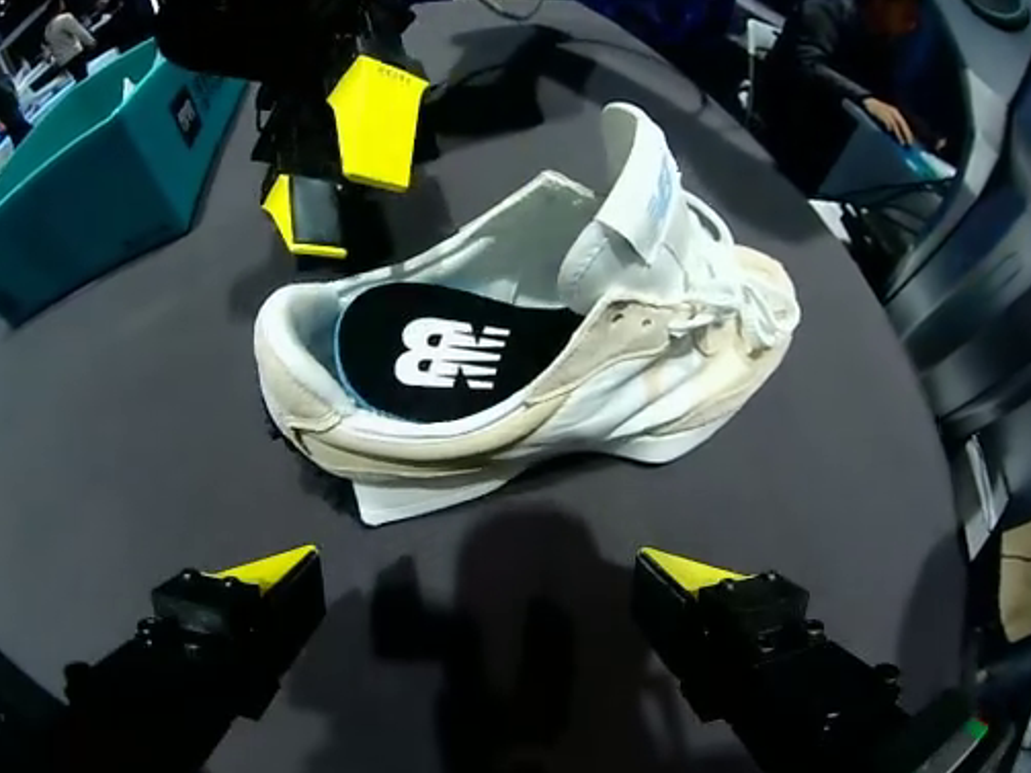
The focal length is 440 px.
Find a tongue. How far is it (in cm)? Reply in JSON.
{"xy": [628, 249], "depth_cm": 11.4}
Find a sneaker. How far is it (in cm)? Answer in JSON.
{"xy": [591, 329], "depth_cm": 12.8}
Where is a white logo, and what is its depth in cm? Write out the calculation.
Location: (441, 351)
Edges: (409, 350), (496, 362)
Size in pixels = √((496 − 409)² + (362 − 350)²) = 88 px
Actual size ≈ 3.6 cm
Depth = focal length × actual size / size in pixels = 440 × 3.6 / 88 = 18.0 cm
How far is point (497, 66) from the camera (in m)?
0.41
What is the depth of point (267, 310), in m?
0.12
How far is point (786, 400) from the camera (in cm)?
24.2
